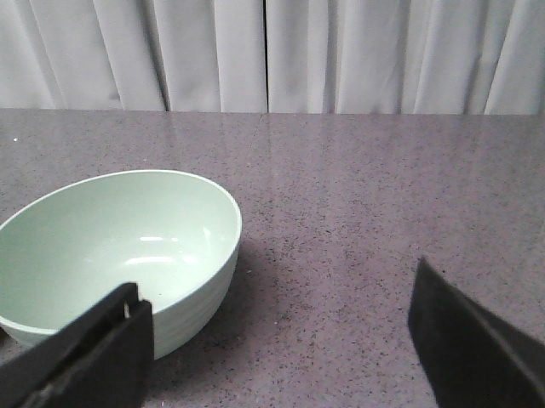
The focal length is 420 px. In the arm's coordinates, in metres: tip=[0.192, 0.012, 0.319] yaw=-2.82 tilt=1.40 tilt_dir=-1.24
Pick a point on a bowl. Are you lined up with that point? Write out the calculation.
Bowl: pixel (159, 229)
Going straight down, the gripper lands: below the image
Error right in the image ≈ -0.128 m
Error up in the image ≈ 0.269 m
Image right, in the arm's axes = (cos(yaw), sin(yaw)) = (cos(-2.82), sin(-2.82)) = (-0.949, -0.316)
Image up, in the arm's axes = (-sin(yaw), cos(yaw)) = (0.316, -0.949)
Move = error right × image right + error up × image up = -0.128 × (-0.949, -0.316) + 0.269 × (0.316, -0.949) = (0.206, -0.215) m
Target = tip + move = (0.192, 0.012) + (0.206, -0.215) = (0.398, -0.203) m
Distance to move = √(0.206² + (-0.215)²) = 0.298 m
Lined up (within 0.02 m)? 0.298 ≥ 0.02, so no
